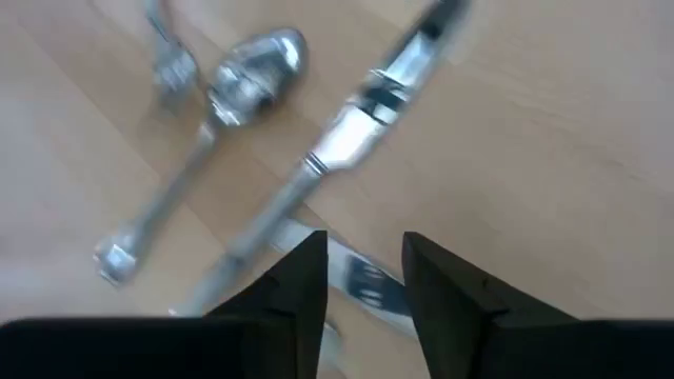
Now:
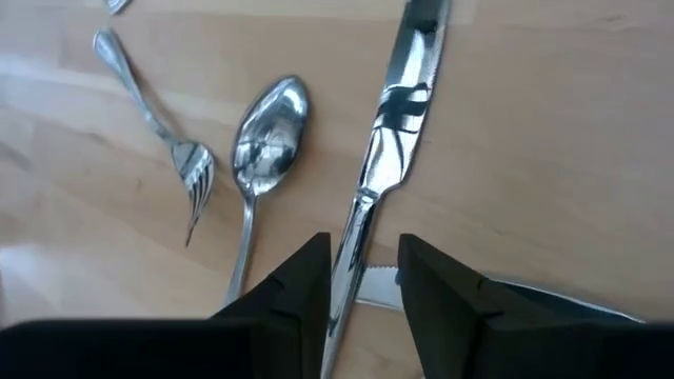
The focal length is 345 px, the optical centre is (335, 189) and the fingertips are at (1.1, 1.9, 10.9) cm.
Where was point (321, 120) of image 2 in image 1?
[305, 81]
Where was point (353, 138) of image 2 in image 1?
[325, 109]
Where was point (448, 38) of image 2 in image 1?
[439, 66]
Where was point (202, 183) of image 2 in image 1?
[175, 86]
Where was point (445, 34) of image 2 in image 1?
[437, 60]
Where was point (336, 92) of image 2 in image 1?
[328, 63]
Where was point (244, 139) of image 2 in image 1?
[229, 63]
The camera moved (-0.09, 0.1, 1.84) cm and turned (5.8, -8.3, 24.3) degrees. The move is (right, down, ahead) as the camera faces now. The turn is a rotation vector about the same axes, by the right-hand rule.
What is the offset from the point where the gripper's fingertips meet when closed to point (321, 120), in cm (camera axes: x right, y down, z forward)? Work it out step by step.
In image 1: (305, 81)
Lens distortion: small
Corrected for the turn = (305, 81) rotated by (-5.8, 8.3, -24.3) degrees = (321, 129)
Shift in y = 129 − 120 = 9 px, too small to triangulate
Depth by eye ≈ 16.5 cm
Right of the camera = (x − centre x) × depth ÷ focal length = (321 − 335) × 16.5 ÷ 345 = -0.7 cm
Down from the camera = (y − centre y) × depth ÷ focal length = (120 − 189) × 16.5 ÷ 345 = -3.3 cm
From the fingertips = (right, down, depth) − fingertips = (-0.7, -3.3, 16.5) − (1.1, 1.9, 10.9) = (-1.8, -5.2, 5.6) cm
Between the fingers? no
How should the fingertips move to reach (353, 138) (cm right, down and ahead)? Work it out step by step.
In image 1: (325, 109)
Lens distortion: small
Corrected for the turn = (325, 109) rotated by (-5.8, 8.3, -24.3) degrees = (349, 145)
Shift in y = 145 − 138 = 7 px, too small to triangulate
Depth by eye ≈ 15.8 cm
Right of the camera = (x − centre x) × depth ÷ focal length = (353 − 335) × 15.8 ÷ 345 = 0.8 cm
Down from the camera = (y − centre y) × depth ÷ focal length = (138 − 189) × 15.8 ÷ 345 = -2.3 cm
From the fingertips = (right, down, depth) − fingertips = (0.8, -2.3, 15.8) − (1.1, 1.9, 10.9) = (-0.3, -4.2, 4.9) cm
Between the fingers? no
